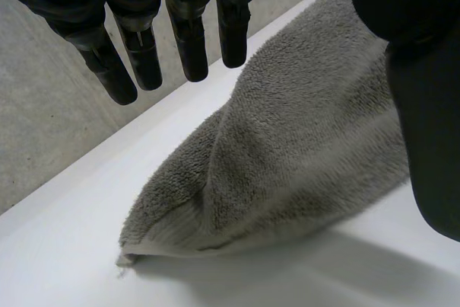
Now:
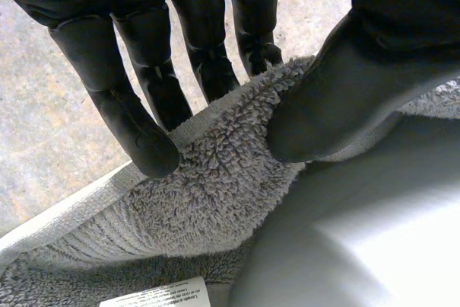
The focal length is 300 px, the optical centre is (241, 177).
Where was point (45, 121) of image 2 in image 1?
out of view
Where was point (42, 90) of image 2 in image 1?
out of view
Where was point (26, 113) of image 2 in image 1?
out of view
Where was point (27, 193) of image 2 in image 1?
out of view
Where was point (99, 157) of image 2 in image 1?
out of view
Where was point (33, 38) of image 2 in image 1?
out of view
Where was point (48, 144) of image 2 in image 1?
out of view
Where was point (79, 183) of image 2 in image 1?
out of view
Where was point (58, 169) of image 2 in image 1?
out of view
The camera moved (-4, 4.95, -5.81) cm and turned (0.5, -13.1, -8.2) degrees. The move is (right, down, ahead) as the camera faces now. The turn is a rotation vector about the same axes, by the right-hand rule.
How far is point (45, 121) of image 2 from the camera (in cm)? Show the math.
In image 1: out of view, so can't triangulate
Depth ≈ 58.2 cm
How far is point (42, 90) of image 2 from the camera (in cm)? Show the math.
In image 1: out of view, so can't triangulate
Depth ≈ 56.8 cm
